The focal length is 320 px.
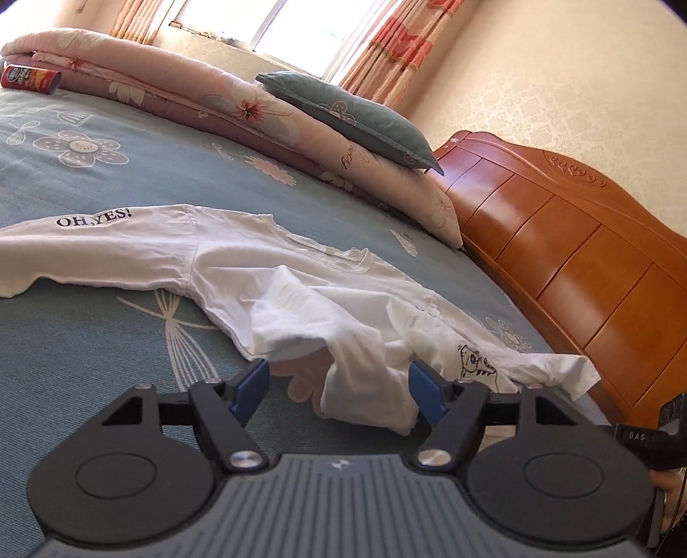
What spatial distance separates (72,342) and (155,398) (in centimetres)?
13.6

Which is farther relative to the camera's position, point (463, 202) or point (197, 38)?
point (197, 38)

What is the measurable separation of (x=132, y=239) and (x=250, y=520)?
272 mm

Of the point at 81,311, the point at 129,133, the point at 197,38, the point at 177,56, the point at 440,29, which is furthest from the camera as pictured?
the point at 440,29

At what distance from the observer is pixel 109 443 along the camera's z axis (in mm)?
54

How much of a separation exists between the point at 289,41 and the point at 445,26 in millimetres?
1294

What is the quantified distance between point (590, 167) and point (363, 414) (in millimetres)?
1418

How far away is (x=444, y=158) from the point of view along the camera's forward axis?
1.663m

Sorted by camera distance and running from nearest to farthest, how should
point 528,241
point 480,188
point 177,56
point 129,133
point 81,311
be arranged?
point 81,311 → point 129,133 → point 177,56 → point 528,241 → point 480,188

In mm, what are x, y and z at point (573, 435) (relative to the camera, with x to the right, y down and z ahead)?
(55, 34, 54)

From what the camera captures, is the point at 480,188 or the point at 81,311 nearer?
the point at 81,311

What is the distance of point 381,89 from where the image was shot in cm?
210.5

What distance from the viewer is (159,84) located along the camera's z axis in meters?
0.653

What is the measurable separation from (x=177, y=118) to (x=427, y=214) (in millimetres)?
887

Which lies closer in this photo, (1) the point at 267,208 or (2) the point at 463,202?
(1) the point at 267,208

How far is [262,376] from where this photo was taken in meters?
0.129

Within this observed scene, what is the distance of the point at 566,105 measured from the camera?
1101 mm

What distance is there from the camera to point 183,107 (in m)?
0.712

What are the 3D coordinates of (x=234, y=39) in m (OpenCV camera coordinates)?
(-0.792, -1.871, 1.752)

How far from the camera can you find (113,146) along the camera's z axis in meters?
0.394

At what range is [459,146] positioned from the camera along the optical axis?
162.1 cm

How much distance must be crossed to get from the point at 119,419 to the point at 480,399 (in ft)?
0.349

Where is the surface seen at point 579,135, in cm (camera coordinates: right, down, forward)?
(111.3, -71.4, 104.3)
